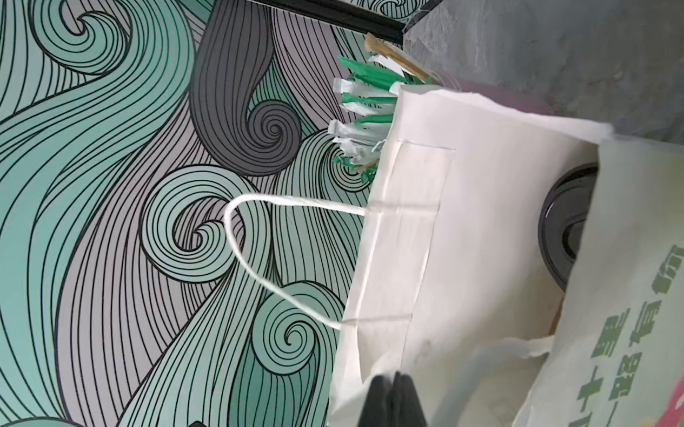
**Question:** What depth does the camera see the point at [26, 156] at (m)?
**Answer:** 0.515 metres, roughly.

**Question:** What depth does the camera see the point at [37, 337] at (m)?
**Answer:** 0.519 metres, roughly.

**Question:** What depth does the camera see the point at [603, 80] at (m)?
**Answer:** 0.323 metres, roughly.

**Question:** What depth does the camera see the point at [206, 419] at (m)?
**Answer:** 0.592 metres, roughly.

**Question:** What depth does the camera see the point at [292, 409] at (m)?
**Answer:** 0.641 metres, roughly.

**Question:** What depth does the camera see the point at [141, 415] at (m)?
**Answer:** 0.560 metres, roughly.

